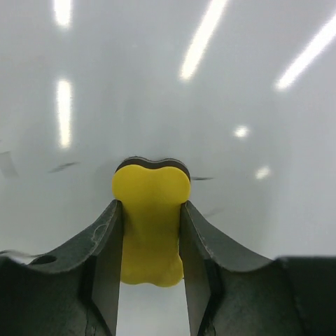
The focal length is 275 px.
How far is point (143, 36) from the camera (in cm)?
12.5
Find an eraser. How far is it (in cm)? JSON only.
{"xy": [151, 183], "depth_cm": 13.4}
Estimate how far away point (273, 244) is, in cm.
15.3
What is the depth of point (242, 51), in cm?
12.6
